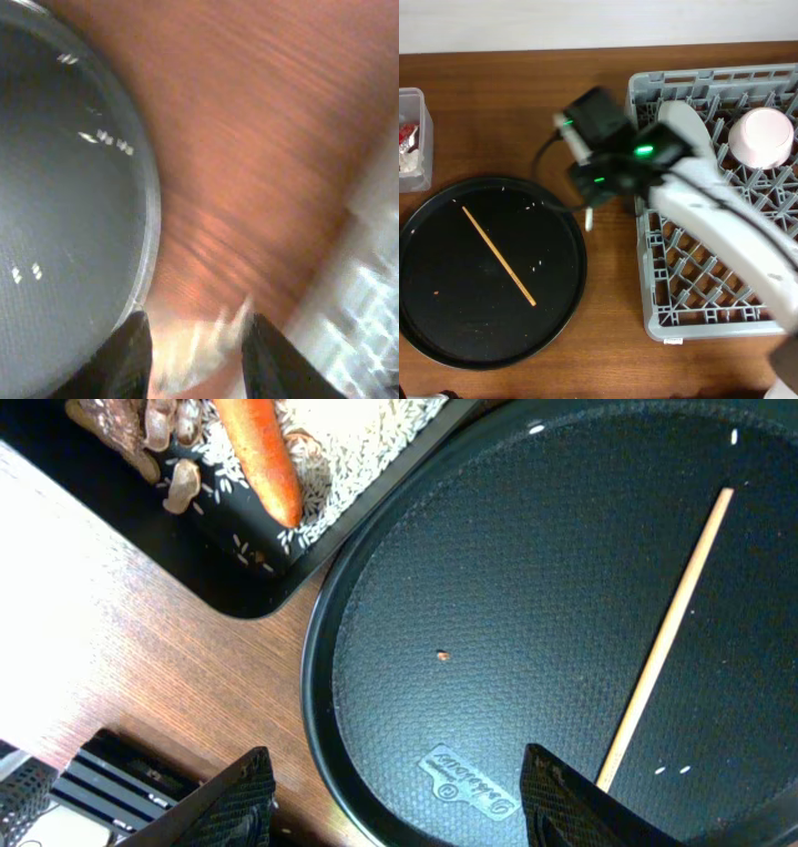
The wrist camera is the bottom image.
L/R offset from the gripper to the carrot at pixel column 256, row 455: left 65 millimeters
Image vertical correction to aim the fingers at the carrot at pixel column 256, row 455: up
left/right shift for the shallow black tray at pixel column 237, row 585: left 88 millimeters
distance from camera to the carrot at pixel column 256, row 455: 184 millimeters
